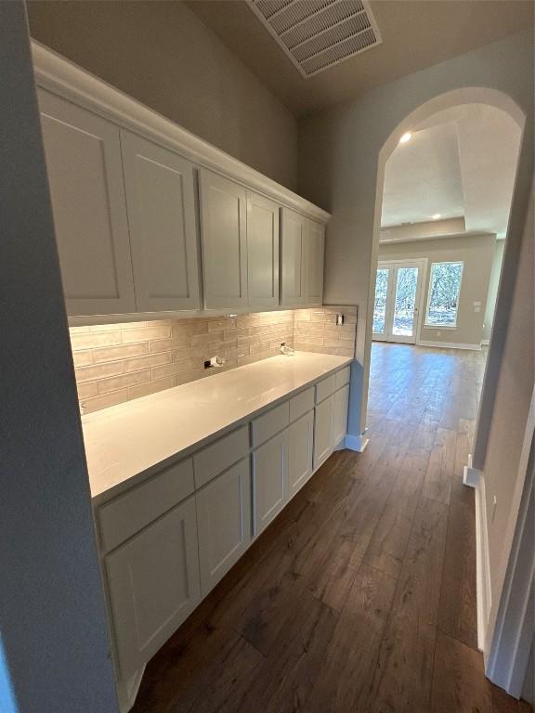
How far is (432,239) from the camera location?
23.9ft

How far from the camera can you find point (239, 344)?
2.29 metres

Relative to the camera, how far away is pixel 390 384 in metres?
4.75

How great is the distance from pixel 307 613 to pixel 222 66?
324 cm

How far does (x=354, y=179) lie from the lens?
242cm

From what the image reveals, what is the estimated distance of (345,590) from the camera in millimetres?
1502

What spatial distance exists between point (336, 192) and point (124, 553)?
9.38 ft

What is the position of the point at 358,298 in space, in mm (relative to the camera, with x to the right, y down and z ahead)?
(812, -520, 2549)

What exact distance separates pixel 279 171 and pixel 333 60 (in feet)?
2.50

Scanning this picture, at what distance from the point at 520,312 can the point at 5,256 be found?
235 centimetres

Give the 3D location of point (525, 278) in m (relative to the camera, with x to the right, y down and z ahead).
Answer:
(1.57, -0.47, 1.73)

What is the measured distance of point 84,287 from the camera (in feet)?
3.47

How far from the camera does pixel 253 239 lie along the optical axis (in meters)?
1.86

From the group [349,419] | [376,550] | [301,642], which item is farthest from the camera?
[349,419]

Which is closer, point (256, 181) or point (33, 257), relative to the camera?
point (33, 257)

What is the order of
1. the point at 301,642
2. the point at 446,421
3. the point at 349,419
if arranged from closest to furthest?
the point at 301,642, the point at 349,419, the point at 446,421

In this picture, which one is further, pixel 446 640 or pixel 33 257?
pixel 446 640

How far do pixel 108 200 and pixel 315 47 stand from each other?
185 centimetres

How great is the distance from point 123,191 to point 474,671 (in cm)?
245

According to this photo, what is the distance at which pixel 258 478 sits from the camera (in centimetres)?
160

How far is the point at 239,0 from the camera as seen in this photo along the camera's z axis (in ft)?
5.11

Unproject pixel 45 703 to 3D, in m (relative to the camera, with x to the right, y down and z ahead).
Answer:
(-0.51, 0.80, 0.65)

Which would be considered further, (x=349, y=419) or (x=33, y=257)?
(x=349, y=419)
